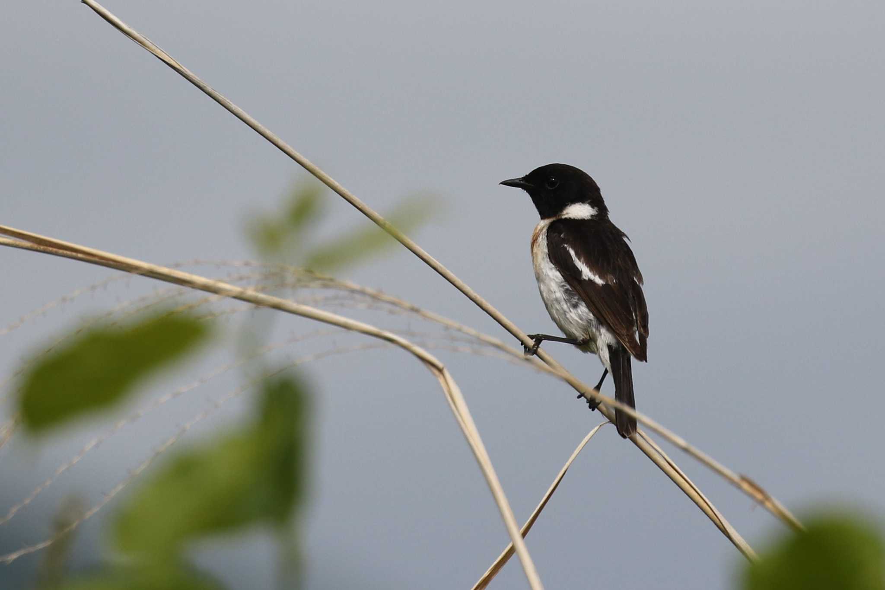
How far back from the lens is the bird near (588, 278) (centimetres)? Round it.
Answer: About 53 cm.
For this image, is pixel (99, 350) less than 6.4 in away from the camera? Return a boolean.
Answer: False
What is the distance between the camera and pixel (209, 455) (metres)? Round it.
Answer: Approximately 0.22 m.
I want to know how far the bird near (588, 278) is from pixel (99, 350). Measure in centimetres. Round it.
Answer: Best guess: 33 cm.
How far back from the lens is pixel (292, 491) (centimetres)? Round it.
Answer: Estimated at 22 cm.
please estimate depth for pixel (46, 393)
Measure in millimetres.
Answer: The camera is 224 mm from pixel (46, 393).
